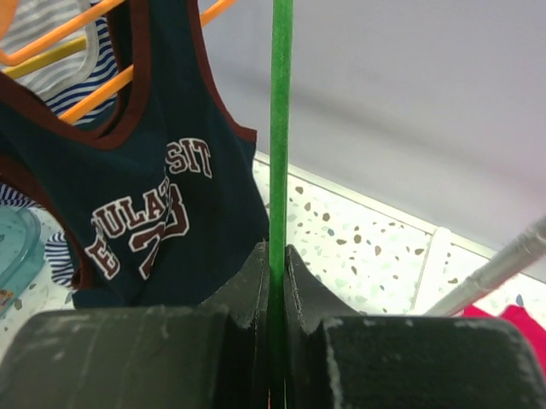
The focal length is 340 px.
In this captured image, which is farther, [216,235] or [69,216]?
[216,235]

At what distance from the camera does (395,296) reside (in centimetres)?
57.0

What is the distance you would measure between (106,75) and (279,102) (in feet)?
1.214

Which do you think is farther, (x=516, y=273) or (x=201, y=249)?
(x=201, y=249)

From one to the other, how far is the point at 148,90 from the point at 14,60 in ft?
0.377

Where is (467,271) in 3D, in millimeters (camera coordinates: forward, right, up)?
(590, 334, -109)

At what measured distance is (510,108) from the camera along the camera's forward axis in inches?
16.06

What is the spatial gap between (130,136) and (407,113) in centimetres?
37.5

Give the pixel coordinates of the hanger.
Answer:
[281, 128]

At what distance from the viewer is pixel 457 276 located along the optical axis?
58.6 centimetres

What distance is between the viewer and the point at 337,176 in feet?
2.256

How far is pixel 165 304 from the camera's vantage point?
525 millimetres

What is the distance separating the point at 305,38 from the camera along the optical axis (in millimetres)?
471

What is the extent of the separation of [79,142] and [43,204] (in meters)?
0.075

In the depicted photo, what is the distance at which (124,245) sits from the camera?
428 millimetres

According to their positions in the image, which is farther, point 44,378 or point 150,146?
point 150,146

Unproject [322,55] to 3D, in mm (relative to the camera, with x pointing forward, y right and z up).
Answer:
(480, 62, 222)

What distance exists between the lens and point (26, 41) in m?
0.332
